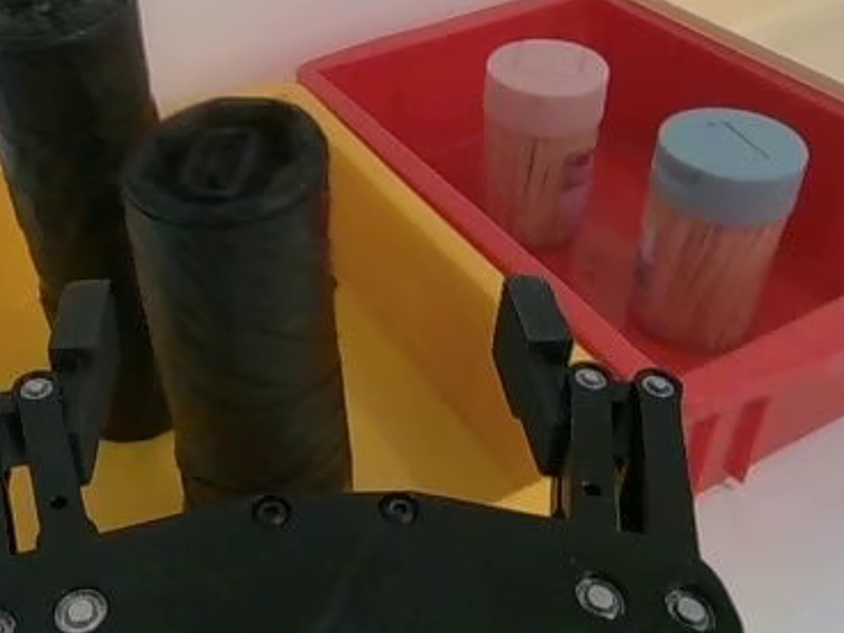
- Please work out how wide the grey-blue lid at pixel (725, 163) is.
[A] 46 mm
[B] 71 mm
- [A]
